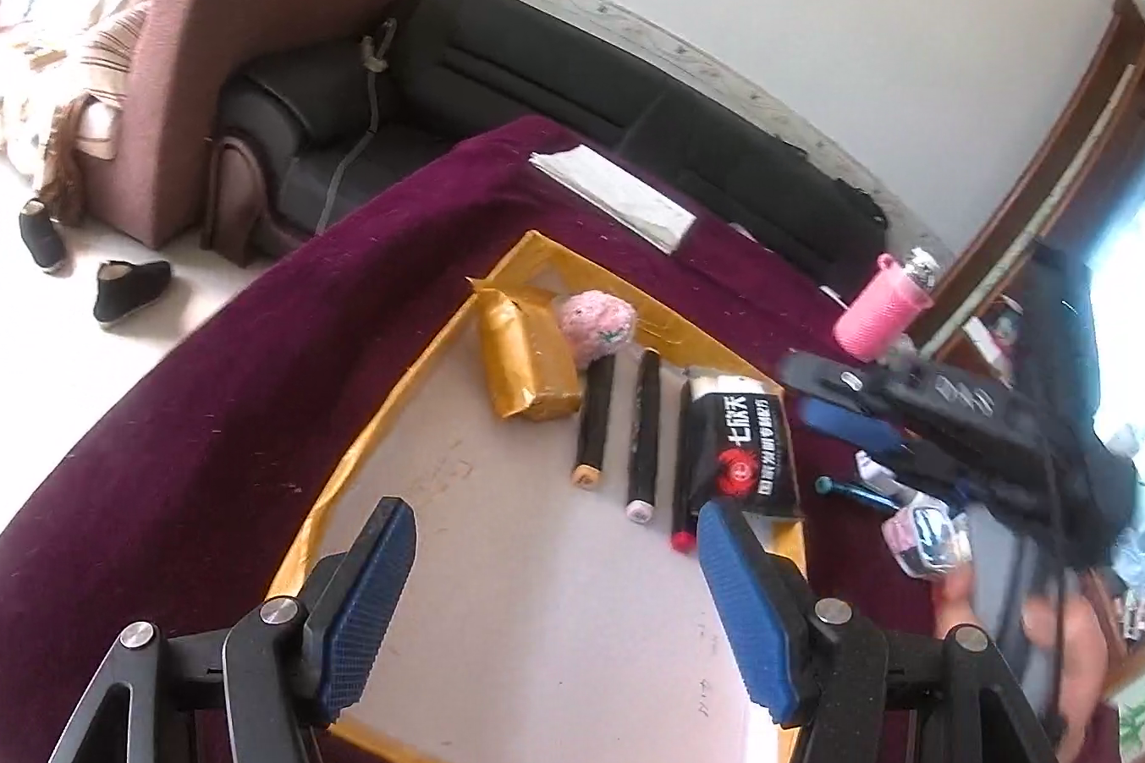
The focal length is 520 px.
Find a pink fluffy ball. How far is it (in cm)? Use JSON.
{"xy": [597, 324], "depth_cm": 31.2}
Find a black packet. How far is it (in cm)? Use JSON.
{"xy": [736, 455], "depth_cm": 27.2}
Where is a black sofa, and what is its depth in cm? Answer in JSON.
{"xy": [550, 49], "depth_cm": 130.4}
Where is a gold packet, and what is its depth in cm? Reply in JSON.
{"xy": [529, 362], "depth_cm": 25.9}
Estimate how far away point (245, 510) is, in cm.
16.8
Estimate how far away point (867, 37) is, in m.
1.220
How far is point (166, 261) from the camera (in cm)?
100.1
